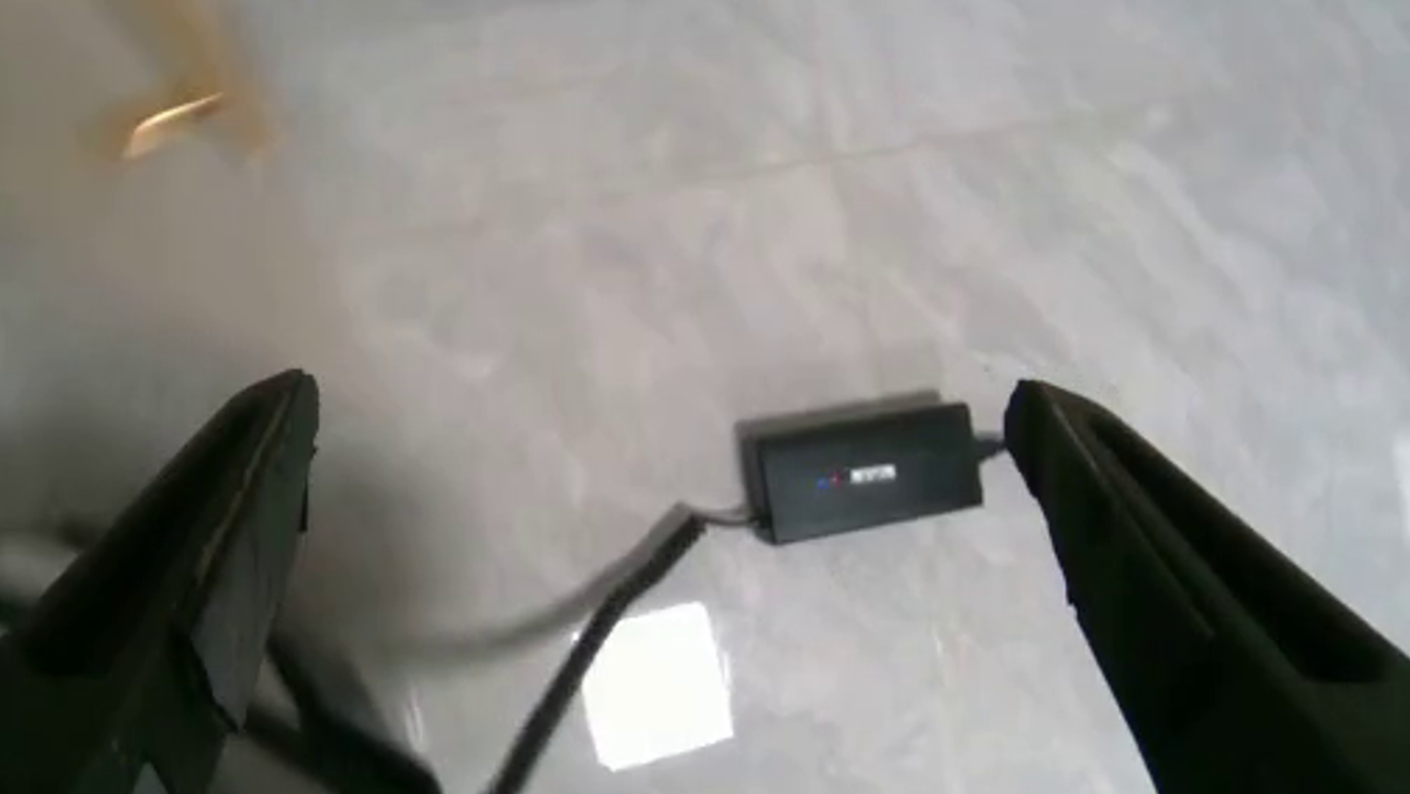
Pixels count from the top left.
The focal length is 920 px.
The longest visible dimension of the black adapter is 0.207m.
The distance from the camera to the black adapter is 0.772m.
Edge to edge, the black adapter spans 0.100m.
